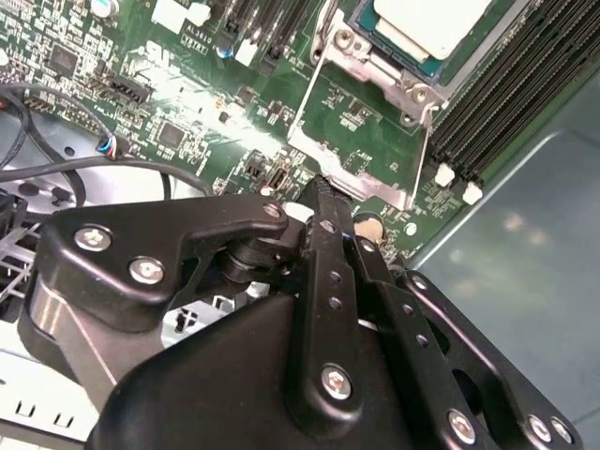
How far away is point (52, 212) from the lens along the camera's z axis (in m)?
0.22

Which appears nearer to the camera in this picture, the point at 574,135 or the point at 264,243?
the point at 264,243

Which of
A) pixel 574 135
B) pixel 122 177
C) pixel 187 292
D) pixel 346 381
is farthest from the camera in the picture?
pixel 122 177

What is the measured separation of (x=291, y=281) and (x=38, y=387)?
0.524ft

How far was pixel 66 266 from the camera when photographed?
0.06 metres

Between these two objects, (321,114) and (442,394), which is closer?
(442,394)

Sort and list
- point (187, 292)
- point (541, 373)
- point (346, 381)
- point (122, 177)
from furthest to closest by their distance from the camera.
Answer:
point (122, 177)
point (541, 373)
point (187, 292)
point (346, 381)

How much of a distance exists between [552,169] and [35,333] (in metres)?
0.21

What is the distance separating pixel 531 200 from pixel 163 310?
0.18 metres

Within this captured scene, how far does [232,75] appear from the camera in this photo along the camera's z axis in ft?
0.59

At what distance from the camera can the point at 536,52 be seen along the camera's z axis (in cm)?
17.2

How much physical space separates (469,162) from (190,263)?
0.544 feet

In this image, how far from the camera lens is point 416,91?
177 mm

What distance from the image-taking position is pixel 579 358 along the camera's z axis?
0.13 m

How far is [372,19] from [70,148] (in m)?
0.17

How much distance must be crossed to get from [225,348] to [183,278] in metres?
0.03

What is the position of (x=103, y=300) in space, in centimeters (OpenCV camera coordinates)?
(-3.4, 1.4, 6.5)

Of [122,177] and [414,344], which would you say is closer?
[414,344]

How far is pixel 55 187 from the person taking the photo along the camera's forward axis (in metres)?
0.23

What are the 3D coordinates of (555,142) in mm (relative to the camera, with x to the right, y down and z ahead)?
(129, -41, 185)

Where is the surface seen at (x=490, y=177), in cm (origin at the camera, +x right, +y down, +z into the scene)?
(10.9, -2.6, 20.8)

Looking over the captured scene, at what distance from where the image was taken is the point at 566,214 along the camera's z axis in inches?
6.38

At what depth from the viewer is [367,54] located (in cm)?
17.0
